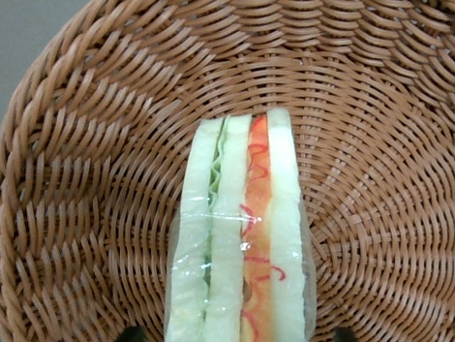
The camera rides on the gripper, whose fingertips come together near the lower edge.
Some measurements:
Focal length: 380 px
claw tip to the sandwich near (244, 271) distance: 0.042 m
